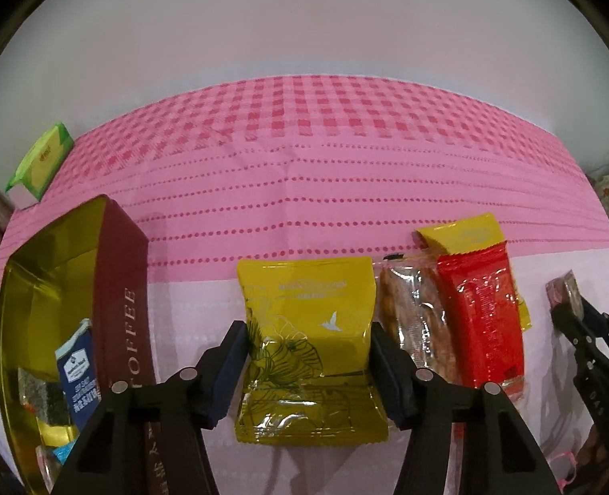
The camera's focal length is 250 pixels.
Find which of point x=280, y=415 and point x=397, y=415 lies farther from the camera.
point x=280, y=415

is point x=268, y=279 closer than 8 inches to the camera
Yes or no?
yes

Distance of point x=171, y=328 relative to point x=327, y=381?
approx. 3.8 inches

Is the distance from the camera to point x=304, y=469 greater than the distance to point x=171, y=328? Yes or no?
no

How far back from the lens is point x=449, y=265?
approx. 4.4 inches

Looking at this photo, what's the depth of point x=327, y=381?
approx. 3.7 inches

